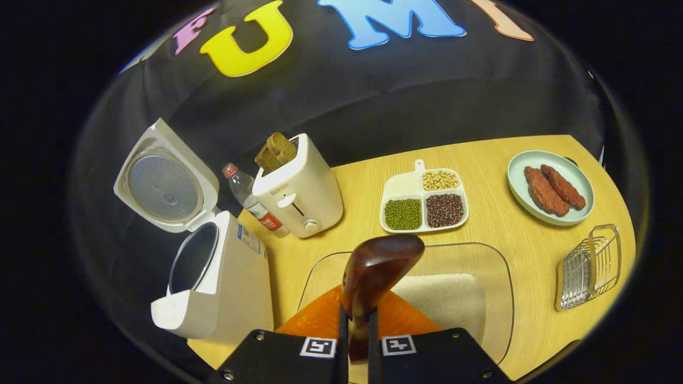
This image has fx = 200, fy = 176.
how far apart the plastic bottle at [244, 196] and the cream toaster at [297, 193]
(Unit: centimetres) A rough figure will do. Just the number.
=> 12
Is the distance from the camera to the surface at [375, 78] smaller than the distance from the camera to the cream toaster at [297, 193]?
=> No
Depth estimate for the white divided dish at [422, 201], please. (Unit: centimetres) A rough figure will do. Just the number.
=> 33
